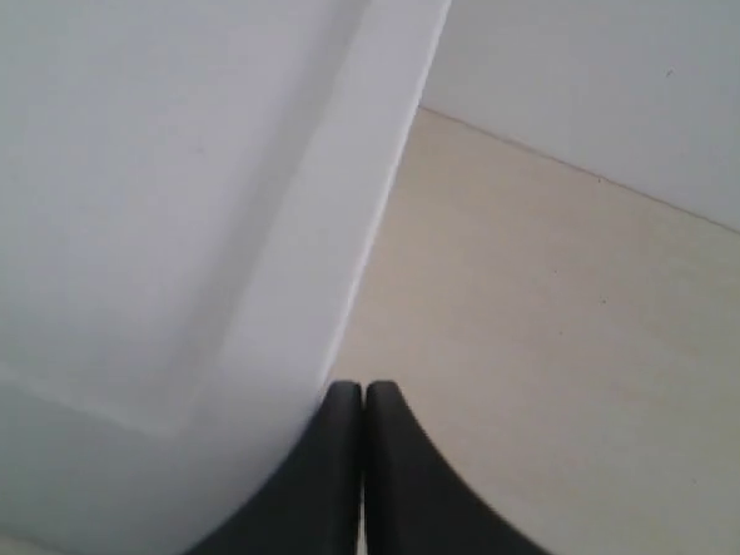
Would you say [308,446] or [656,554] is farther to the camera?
[656,554]

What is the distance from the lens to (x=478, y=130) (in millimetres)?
454

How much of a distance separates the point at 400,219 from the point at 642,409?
0.187m

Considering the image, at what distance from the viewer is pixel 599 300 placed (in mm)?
404

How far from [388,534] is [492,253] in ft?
1.134

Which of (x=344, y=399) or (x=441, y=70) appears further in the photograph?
(x=441, y=70)

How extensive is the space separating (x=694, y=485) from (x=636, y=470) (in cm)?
3.5

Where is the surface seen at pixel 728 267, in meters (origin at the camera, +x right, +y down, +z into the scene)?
(0.250, -0.007, 0.436)

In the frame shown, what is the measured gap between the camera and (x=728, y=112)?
385mm

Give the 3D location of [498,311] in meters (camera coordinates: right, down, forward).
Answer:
(0.081, 0.021, 0.387)

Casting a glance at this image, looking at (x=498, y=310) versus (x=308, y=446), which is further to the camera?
(x=498, y=310)

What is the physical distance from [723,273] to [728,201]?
0.054 meters

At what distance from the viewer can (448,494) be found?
8.0 centimetres

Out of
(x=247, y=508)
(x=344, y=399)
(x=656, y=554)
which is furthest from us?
(x=656, y=554)

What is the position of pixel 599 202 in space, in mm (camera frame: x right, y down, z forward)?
(163, -54, 442)

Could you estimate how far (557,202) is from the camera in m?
0.435

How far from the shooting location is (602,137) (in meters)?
0.434

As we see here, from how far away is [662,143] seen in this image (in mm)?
422

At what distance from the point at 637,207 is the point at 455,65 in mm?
166

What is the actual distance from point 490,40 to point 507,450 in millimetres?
255

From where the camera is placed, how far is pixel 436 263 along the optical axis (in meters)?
0.394

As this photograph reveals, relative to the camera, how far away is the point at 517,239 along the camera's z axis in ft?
1.359

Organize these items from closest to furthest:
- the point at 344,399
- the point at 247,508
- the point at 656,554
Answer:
the point at 247,508 < the point at 344,399 < the point at 656,554
